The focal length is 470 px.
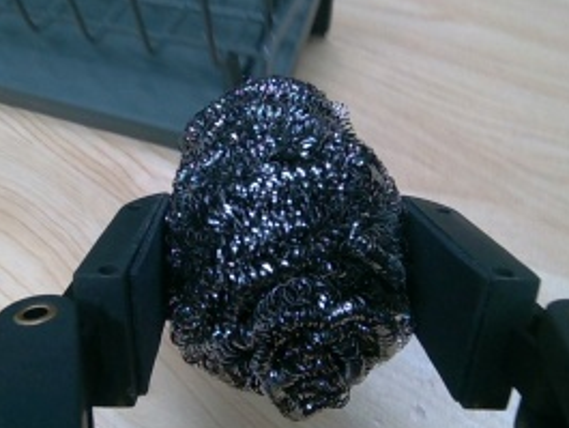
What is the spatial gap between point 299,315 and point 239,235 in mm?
17

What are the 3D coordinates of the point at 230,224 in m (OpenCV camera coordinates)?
(-0.009, 0.002, 0.081)

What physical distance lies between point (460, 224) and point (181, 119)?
13.7 cm

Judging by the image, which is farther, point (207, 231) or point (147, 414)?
point (147, 414)

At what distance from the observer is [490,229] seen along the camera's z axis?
18.3 cm

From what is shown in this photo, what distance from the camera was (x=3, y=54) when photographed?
0.216m

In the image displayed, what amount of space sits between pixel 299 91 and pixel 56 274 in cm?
12.9

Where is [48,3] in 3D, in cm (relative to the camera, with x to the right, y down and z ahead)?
(-11.6, -10.4, 21.9)

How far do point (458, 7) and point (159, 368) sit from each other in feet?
0.753

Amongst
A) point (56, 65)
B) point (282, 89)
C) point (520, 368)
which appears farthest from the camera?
point (56, 65)

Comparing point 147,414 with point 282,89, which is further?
point 147,414

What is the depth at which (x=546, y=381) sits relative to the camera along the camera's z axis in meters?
0.069

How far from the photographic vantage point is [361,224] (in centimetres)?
8.3

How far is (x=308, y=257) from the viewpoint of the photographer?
0.255 feet

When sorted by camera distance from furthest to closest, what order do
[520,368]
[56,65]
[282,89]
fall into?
[56,65] > [282,89] > [520,368]

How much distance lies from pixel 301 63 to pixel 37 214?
0.142 meters

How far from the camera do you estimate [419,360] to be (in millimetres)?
158

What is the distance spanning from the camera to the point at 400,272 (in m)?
0.087

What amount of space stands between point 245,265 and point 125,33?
0.174 metres

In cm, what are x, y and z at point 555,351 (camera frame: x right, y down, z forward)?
(3.7, 1.9, 6.6)

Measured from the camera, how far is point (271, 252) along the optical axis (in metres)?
0.077

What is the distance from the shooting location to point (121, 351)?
72 millimetres

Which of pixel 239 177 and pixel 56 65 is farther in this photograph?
pixel 56 65
